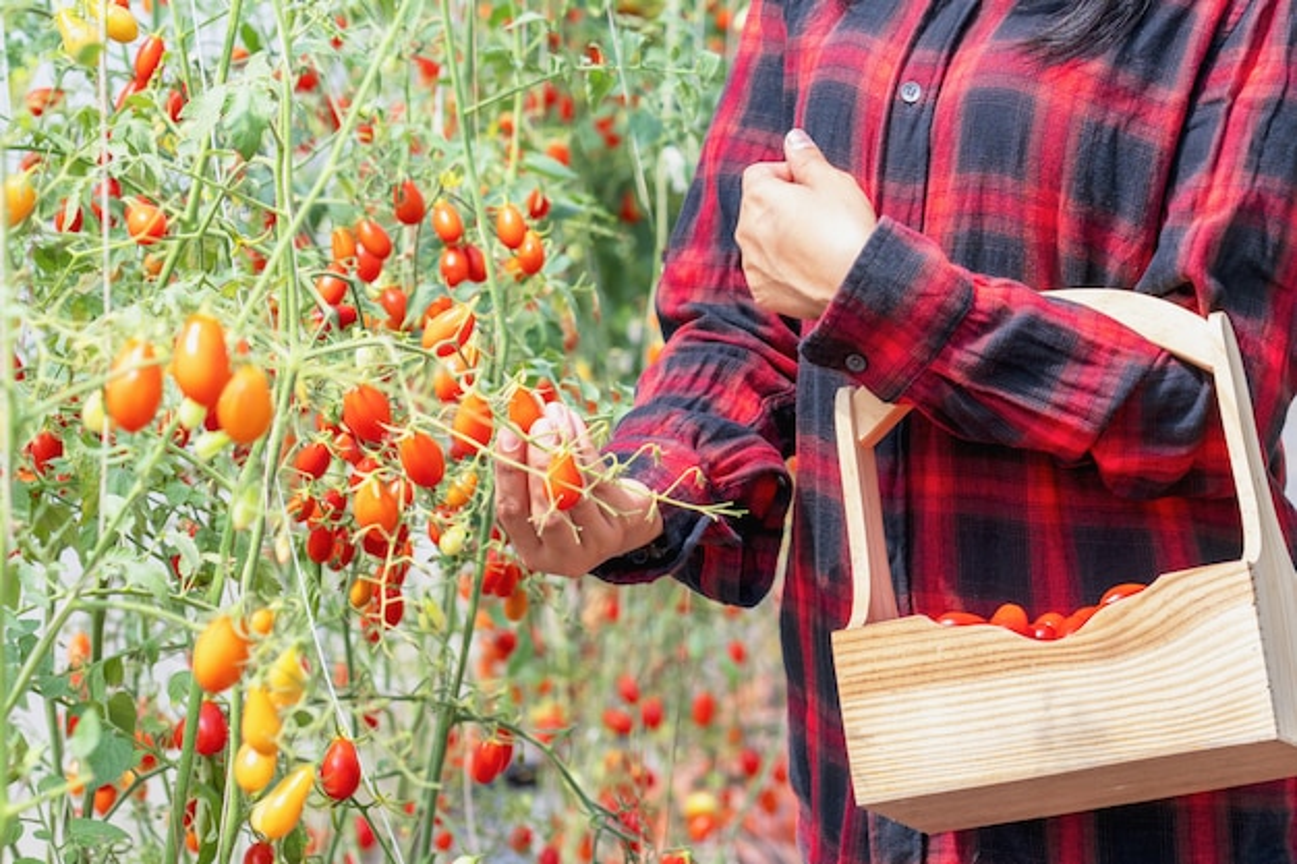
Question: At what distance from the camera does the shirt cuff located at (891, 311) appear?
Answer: 188 centimeters

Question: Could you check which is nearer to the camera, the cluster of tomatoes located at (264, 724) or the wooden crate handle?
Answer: the cluster of tomatoes

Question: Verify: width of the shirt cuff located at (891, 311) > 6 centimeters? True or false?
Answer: true

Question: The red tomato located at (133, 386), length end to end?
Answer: 4 centimeters

